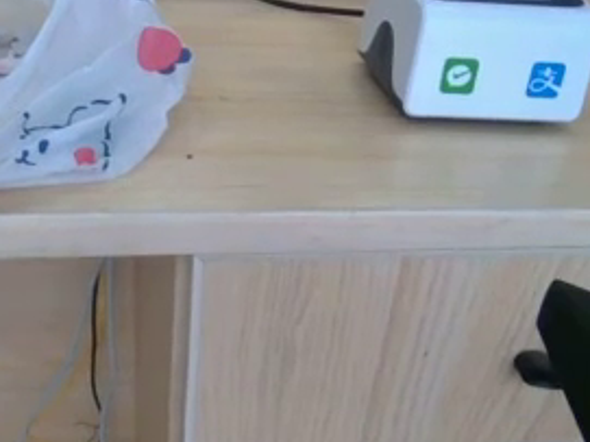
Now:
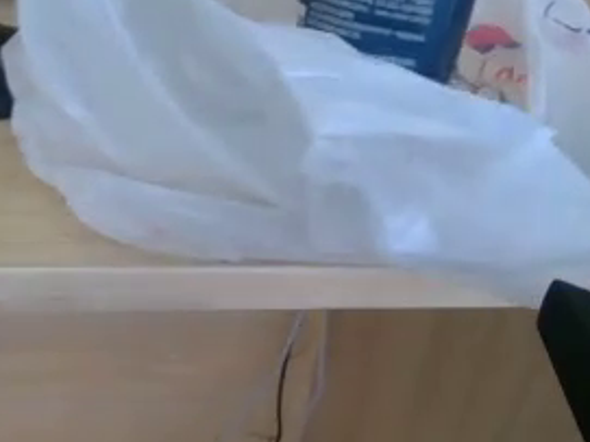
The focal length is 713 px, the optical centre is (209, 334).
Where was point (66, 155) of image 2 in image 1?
out of view
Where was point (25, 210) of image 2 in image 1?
out of view
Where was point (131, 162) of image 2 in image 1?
out of view
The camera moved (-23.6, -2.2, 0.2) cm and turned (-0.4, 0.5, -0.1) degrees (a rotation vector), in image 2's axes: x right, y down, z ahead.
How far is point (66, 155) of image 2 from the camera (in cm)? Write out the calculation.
Same point in image 1: out of view, so can't triangulate
Estimated depth: about 28.0 cm
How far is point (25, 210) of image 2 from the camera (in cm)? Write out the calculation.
Same point in image 1: out of view, so can't triangulate
Estimated depth: about 27.8 cm
